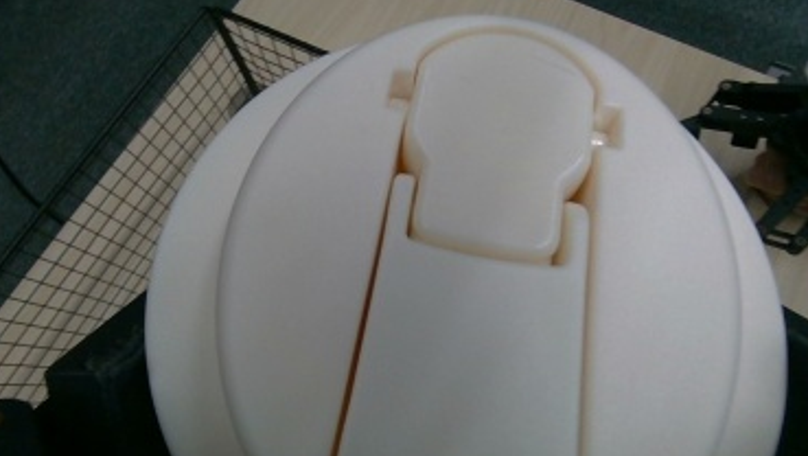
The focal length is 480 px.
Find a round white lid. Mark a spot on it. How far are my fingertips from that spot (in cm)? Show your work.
Where the fingertips would meet: pixel (439, 283), depth ≈ 11.4 cm
Round white lid: pixel (471, 275), depth ≈ 6.2 cm
Forward = object depth − fingertip depth = 6.2 − 11.4 = -5.2 cm
Right of the fingertips ≈ 0.0 cm
Down from the fingertips ≈ -0.4 cm
Distance = √(forward² + right² + down²) = √((-5.2)² + 0.0² + (-0.4)²) = 5.2 cm
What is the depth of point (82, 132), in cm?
115.7
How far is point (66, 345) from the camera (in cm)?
39.1
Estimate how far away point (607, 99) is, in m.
0.073
